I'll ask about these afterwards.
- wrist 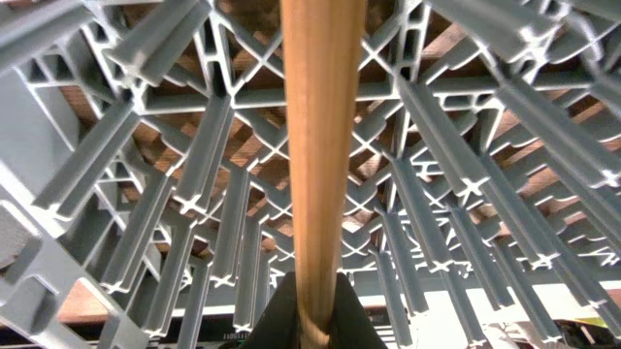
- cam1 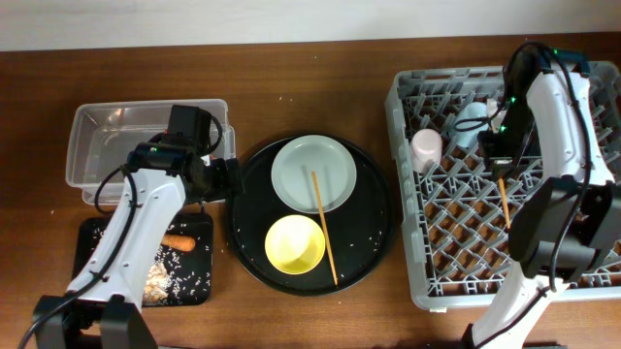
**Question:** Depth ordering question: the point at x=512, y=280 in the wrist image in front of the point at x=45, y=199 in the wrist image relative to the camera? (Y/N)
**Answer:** N

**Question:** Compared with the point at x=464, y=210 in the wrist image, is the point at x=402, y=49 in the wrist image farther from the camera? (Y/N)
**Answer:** N

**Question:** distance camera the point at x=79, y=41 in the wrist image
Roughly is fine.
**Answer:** 16 centimeters

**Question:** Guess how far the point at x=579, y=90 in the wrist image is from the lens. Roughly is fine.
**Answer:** 18 centimeters

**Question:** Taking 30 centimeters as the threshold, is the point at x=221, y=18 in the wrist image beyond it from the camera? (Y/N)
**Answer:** N

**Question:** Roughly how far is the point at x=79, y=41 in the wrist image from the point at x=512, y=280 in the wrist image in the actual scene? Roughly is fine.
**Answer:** 33 centimeters

